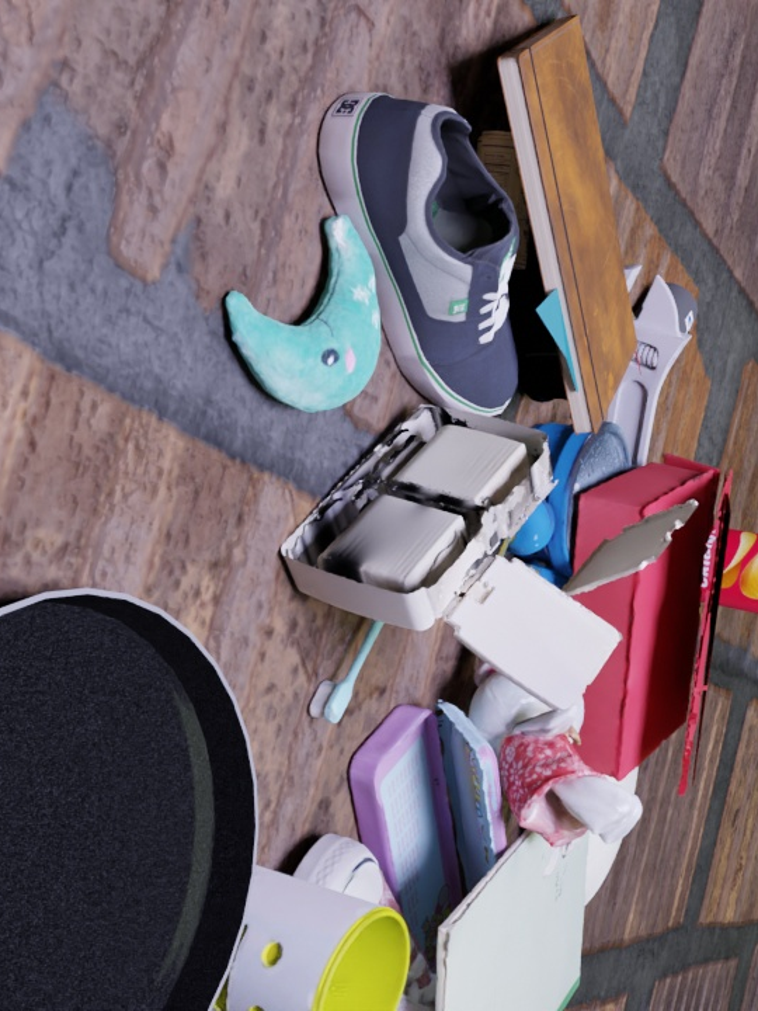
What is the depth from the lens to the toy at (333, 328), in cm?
66.0
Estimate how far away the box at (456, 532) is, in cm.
70.3
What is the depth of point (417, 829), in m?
0.811
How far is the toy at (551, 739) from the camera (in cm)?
84.8
